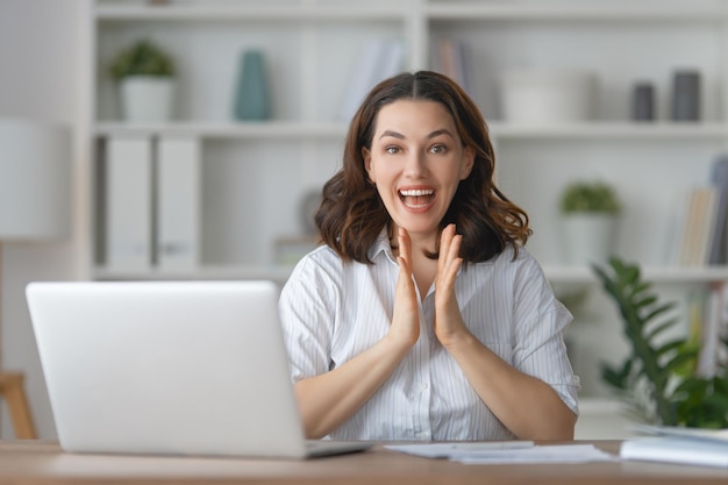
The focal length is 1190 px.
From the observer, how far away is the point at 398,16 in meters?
4.05

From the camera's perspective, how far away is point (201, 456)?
4.69ft

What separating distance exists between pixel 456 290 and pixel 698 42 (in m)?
2.52

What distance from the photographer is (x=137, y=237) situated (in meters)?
3.97

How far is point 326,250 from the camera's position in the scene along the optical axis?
2143mm

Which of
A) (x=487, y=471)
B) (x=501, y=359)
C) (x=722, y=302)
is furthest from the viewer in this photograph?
(x=722, y=302)

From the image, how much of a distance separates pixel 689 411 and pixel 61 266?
6.97ft

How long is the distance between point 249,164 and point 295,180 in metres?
0.17

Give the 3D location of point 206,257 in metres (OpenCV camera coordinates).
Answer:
(-0.55, 0.05, 4.18)

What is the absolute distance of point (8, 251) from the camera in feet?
13.4

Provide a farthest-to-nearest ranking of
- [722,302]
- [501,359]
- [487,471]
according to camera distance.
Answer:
[722,302], [501,359], [487,471]

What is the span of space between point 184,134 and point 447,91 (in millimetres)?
2058

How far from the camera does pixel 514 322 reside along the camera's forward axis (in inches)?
83.0

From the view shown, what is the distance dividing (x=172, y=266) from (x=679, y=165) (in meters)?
1.83

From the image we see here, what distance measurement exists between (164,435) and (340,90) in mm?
2855

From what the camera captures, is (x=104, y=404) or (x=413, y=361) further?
(x=413, y=361)

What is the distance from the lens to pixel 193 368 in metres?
1.39

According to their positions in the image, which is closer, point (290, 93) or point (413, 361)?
point (413, 361)

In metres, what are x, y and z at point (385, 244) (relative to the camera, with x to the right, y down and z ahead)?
(0.04, 0.00, 2.13)

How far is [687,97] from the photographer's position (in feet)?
13.5

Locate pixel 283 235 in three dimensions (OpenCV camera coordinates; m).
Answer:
(-0.28, -0.02, 4.14)

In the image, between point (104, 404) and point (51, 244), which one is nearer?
point (104, 404)

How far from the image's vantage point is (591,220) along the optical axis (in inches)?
159
